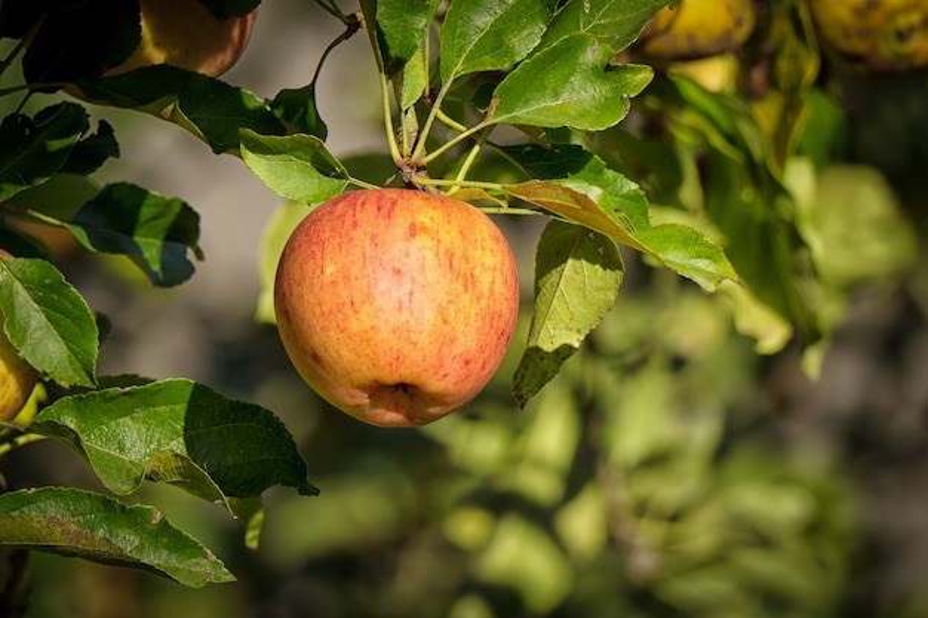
Input: Please give distance of the thin stem seen at (389, 120) from the apple seen at (396, 304). Tell me briefly.
Output: Around 6.3 cm, point to point.
Input: What is the distance between the spot at (37, 285) and the green leaf seen at (178, 439), measured point to point? Tell me briefly.
Output: Close to 6.2 cm.
Input: How far is the green leaf seen at (178, 439) from where the picture was taken? Answer in a sentence.
Output: I'd say 57.8 cm.
Input: What is the distance between the camera and the apple seen at (396, 304)? Tell me briefly.
Output: About 56.0 cm.
Input: i need the depth for the spot at (377, 2)
Tell me briefly.
Output: Estimated at 57.9 cm.
Input: does the camera sit more than 140 cm from the spot at (37, 285)
Output: no
Input: distance from the spot at (377, 2) to the spot at (8, 307)? Answer in a sentence.
Output: The distance is about 14.1 cm.
